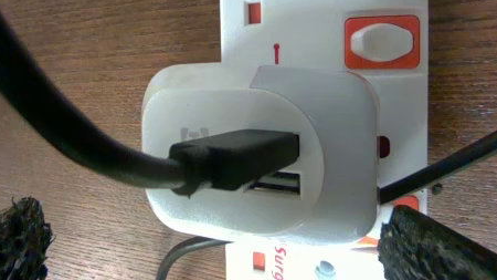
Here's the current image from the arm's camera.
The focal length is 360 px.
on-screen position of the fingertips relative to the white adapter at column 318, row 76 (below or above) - below
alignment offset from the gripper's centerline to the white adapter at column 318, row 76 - 0.024 m to the right; 0.038 m up
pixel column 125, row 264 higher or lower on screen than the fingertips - lower
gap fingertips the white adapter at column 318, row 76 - 0.046 m
